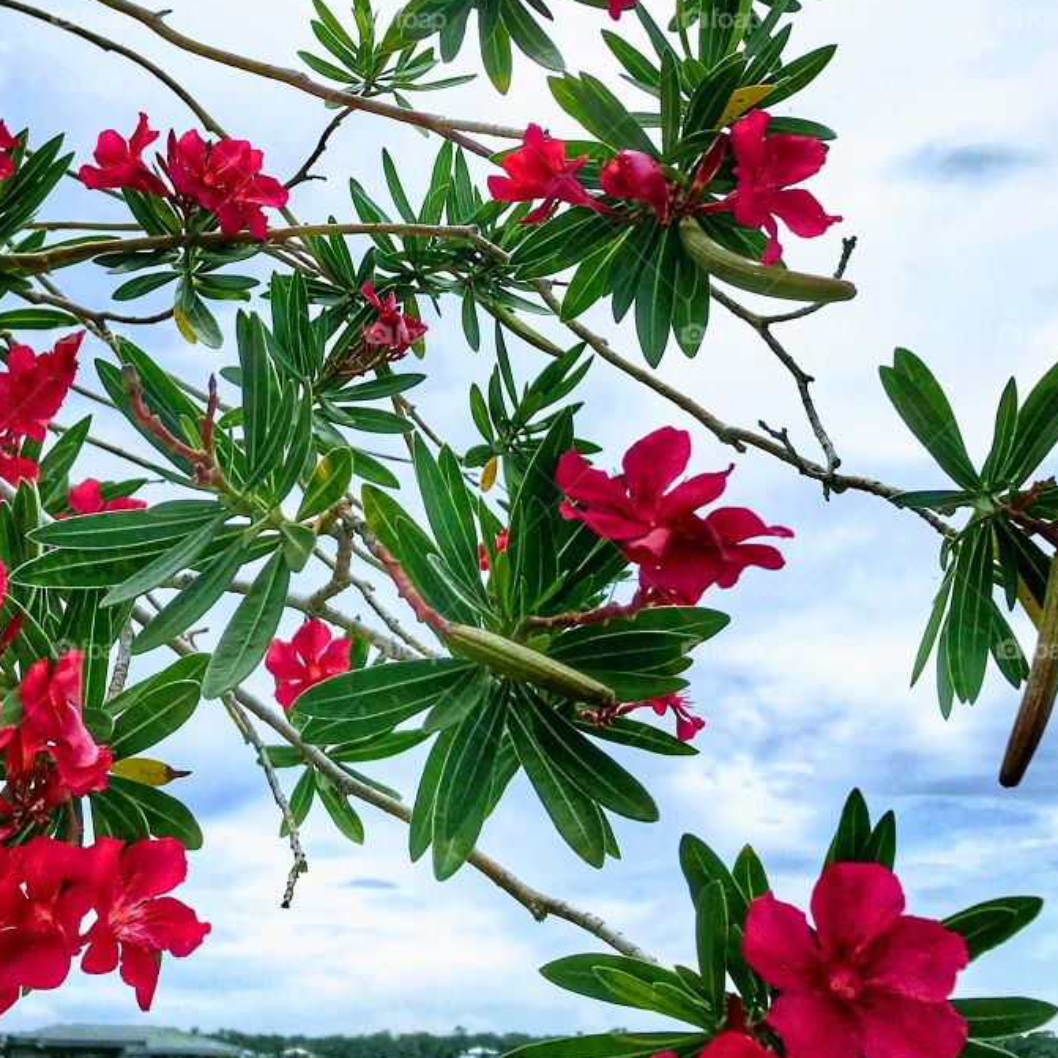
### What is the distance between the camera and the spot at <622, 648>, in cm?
67.9

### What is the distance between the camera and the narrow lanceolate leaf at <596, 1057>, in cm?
66.7

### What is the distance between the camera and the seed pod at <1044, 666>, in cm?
68.9

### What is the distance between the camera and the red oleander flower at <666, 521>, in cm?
68.3

